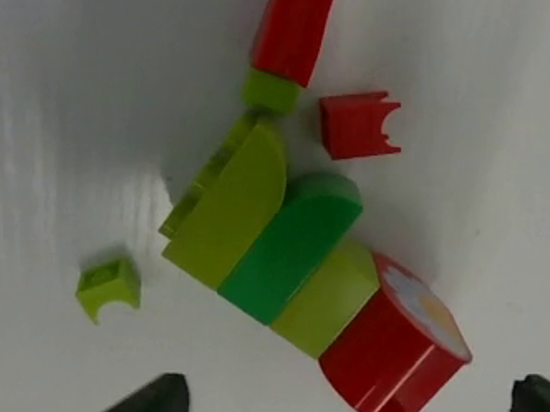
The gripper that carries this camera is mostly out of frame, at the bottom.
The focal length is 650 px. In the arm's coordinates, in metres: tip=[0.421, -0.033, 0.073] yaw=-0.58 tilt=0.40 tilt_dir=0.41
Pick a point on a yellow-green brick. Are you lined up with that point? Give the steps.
Yellow-green brick: pixel (342, 283)
Where the gripper would land: (308, 287)
Offset right in the picture: about 0.009 m
Offset up in the picture: about 0.000 m
Picture right, in the arm's axes = (cos(yaw), sin(yaw)) = (cos(-0.58), sin(-0.58)) = (0.836, -0.548)
Picture up, in the arm's axes = (-sin(yaw), cos(yaw)) = (0.548, 0.836)
Move = offset right * picture right + offset up * picture up = 0.009 * (0.836, -0.548) + 0.000 * (0.548, 0.836) = (0.008, -0.005) m
New position = tip + move = (0.421, -0.033) + (0.008, -0.005) = (0.429, -0.038) m
Distance to move = sqrt(0.008^2 + (-0.005)^2) = 0.009 m
Lined up (within 0.02 m)? 0.009 < 0.02, so yes
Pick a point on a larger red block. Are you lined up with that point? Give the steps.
Larger red block: pixel (287, 45)
Where the gripper would land: (308, 287)
Offset right in the picture: about 0.000 m
Offset up in the picture: about 0.064 m
Picture right, in the arm's axes = (cos(yaw), sin(yaw)) = (cos(-0.58), sin(-0.58)) = (0.836, -0.548)
Picture up, in the arm's axes = (-sin(yaw), cos(yaw)) = (0.548, 0.836)
Move = offset right * picture right + offset up * picture up = 0.000 * (0.836, -0.548) + 0.064 * (0.548, 0.836) = (0.035, 0.054) m
New position = tip + move = (0.421, -0.033) + (0.035, 0.054) = (0.456, 0.021) m
Distance to move = sqrt(0.035^2 + 0.054^2) = 0.064 m
Lined up (within 0.02 m)? 0.064 >= 0.02, so no
